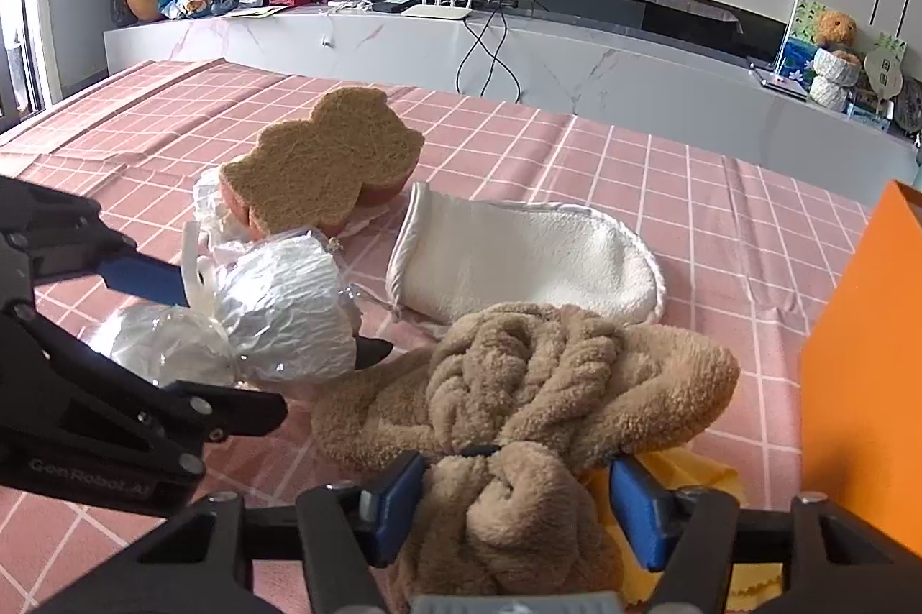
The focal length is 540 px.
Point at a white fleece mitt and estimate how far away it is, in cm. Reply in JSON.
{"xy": [528, 269], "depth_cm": 29.1}
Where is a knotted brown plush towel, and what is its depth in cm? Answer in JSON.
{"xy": [528, 377], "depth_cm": 15.2}
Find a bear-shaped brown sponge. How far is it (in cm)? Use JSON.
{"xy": [326, 168], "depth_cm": 27.1}
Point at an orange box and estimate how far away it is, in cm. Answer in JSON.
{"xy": [909, 391], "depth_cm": 14.3}
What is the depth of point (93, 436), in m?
0.098
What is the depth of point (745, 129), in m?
1.282
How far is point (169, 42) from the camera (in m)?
1.489
